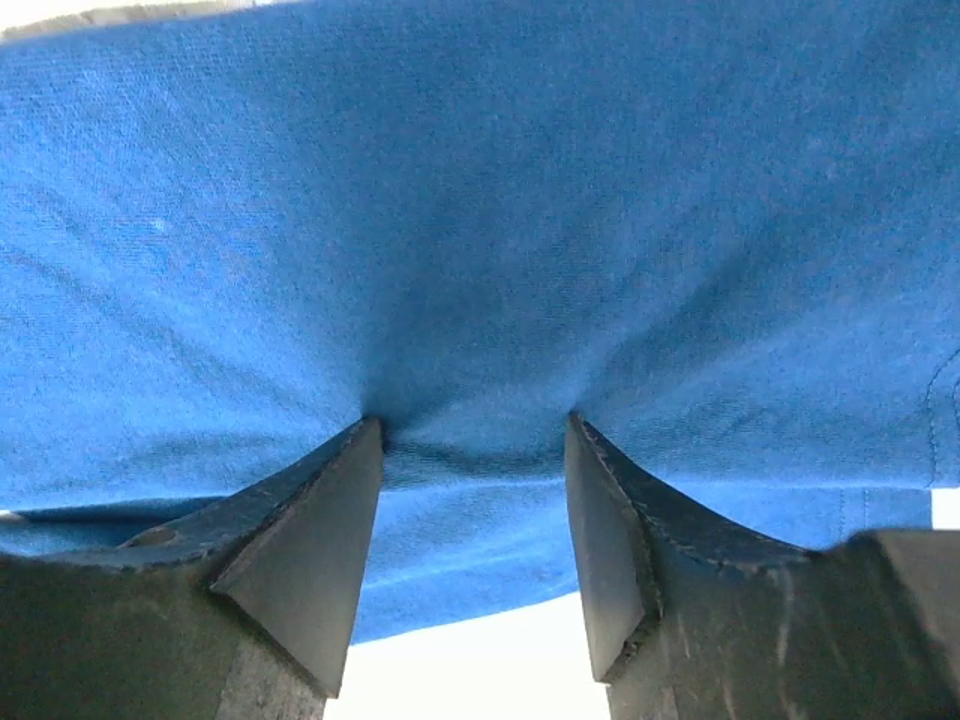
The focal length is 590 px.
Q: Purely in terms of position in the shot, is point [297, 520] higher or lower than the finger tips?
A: Lower.
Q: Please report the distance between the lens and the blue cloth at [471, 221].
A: 112 mm.
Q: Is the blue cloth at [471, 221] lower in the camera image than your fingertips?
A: No.
